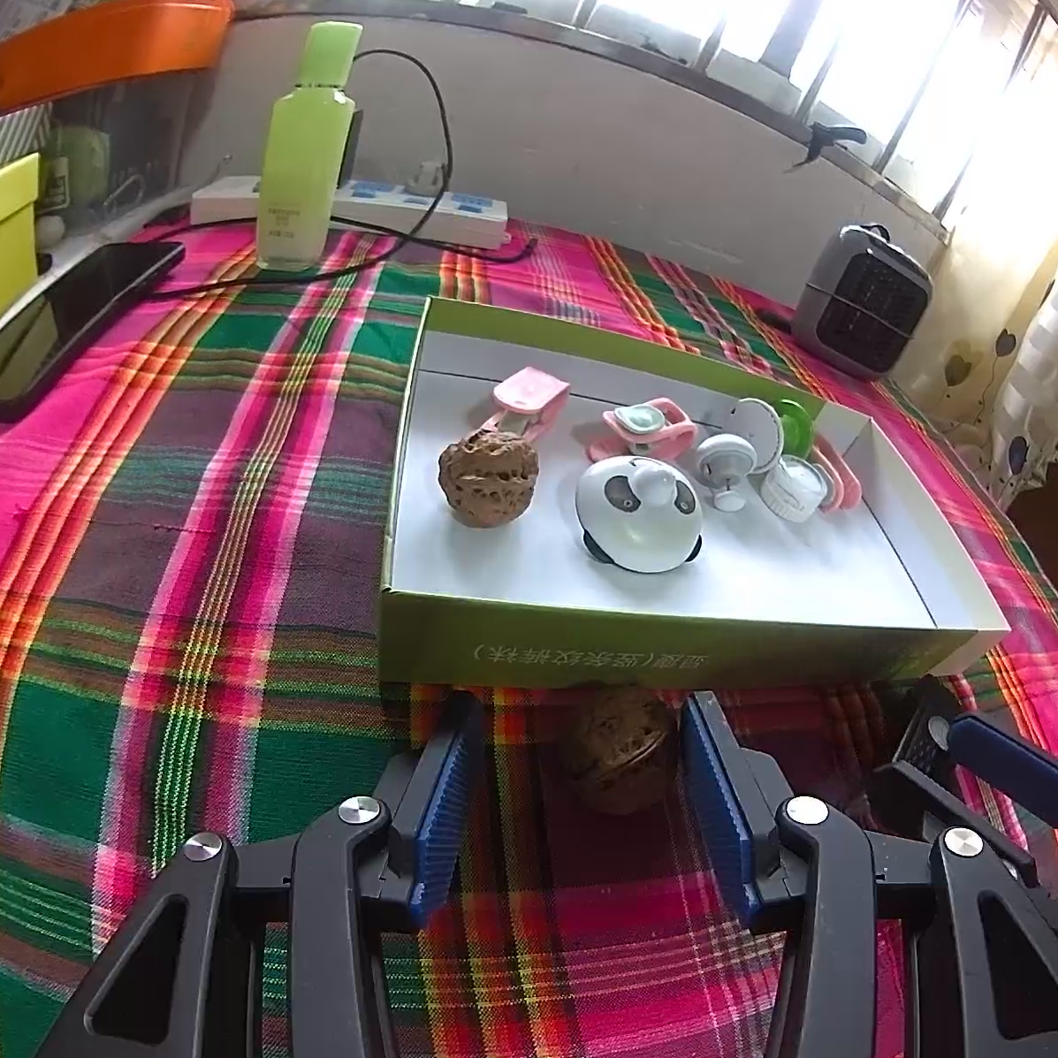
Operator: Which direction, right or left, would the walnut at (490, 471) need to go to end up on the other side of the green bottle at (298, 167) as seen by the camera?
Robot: Left
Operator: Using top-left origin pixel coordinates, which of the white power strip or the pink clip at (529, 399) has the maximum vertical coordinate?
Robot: The pink clip
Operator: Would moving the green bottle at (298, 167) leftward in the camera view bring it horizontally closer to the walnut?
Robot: No
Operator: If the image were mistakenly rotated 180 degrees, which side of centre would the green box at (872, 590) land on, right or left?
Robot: Left
